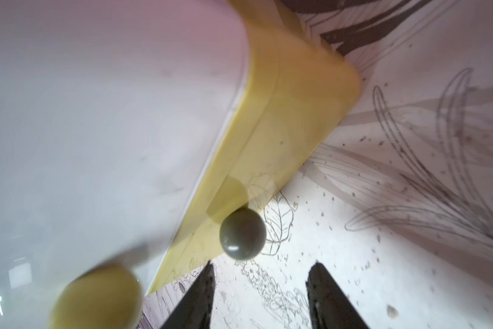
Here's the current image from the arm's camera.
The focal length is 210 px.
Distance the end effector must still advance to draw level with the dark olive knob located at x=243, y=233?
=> About 23 millimetres.
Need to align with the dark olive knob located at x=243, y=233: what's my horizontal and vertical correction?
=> 12 millimetres left, 2 millimetres up.
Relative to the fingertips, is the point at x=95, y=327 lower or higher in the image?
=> Lower.
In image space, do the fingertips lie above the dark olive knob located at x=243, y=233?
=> No.
